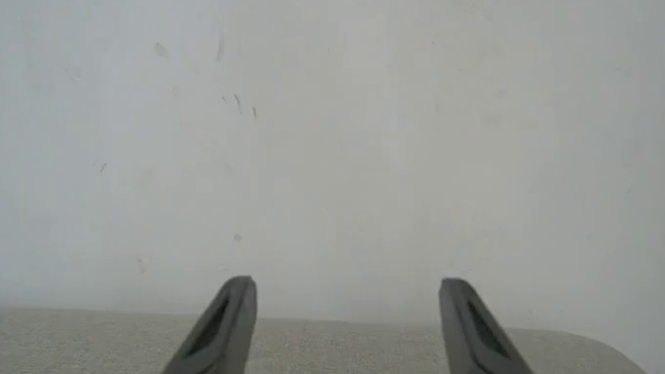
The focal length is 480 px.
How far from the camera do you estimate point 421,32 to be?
518 millimetres

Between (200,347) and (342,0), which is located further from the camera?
(342,0)

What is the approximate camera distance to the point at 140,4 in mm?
518

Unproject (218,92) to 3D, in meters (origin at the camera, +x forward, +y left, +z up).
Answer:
(0.543, 0.126, 0.104)

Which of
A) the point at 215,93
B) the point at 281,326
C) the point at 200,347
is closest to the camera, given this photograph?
the point at 200,347

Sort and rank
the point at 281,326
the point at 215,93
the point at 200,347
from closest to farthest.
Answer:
the point at 200,347 → the point at 281,326 → the point at 215,93

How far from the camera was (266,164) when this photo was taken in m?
0.57

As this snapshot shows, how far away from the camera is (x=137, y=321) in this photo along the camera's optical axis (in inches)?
18.62

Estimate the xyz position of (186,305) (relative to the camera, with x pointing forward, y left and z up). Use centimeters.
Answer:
(62.9, 19.4, -15.7)

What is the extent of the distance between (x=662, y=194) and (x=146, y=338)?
23.67 inches

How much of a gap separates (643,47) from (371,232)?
36.3 centimetres

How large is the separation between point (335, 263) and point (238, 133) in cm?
19.9

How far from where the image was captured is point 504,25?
0.51m

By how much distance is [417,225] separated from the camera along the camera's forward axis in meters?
0.59

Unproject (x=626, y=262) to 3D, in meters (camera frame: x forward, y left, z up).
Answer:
(0.595, -0.377, -0.096)

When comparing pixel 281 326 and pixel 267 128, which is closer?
pixel 281 326

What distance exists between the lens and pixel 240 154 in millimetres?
564

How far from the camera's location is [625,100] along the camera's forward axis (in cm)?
53.3

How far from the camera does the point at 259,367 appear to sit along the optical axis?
39.7 centimetres

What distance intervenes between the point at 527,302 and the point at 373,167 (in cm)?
27.9

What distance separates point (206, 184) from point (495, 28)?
1.200 feet

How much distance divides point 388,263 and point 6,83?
0.49m

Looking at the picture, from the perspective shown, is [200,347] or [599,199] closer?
[200,347]
